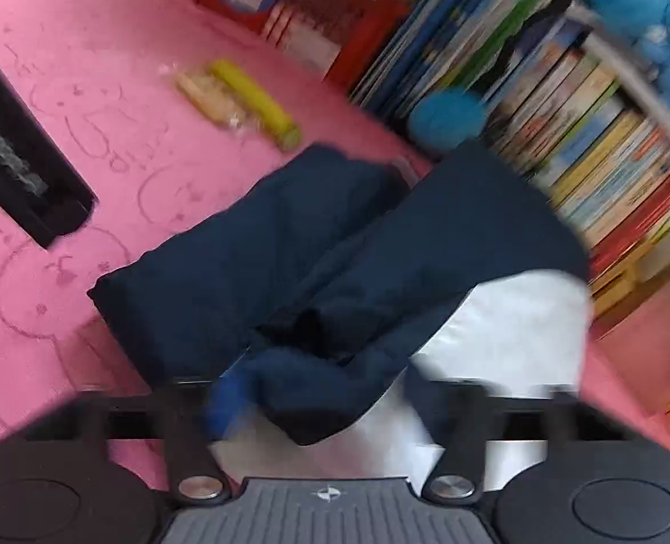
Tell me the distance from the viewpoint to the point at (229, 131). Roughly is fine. Approx. 31 centimetres.
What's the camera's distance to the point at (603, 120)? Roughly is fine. Approx. 39 centimetres.
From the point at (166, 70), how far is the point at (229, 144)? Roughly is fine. Approx. 11 centimetres.
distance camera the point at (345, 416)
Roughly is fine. Approx. 13 centimetres.
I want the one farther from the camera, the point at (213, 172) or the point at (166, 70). The point at (166, 70).
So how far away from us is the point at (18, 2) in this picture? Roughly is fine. Approx. 28 centimetres.
